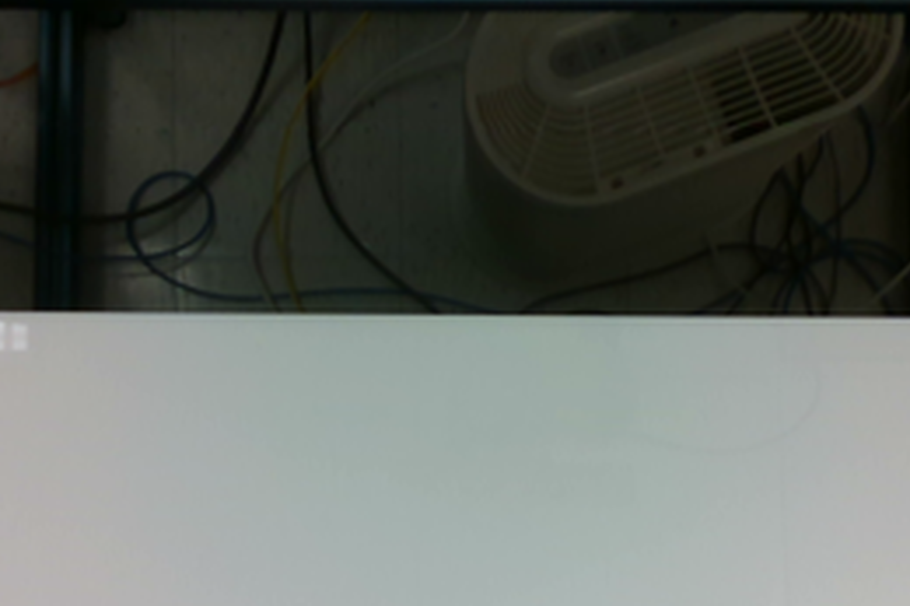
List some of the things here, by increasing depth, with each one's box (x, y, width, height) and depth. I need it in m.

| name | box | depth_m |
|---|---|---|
| black cable | [304, 11, 134, 301] | 1.452 |
| black cable | [794, 140, 36, 175] | 1.465 |
| white cable | [259, 11, 210, 224] | 1.471 |

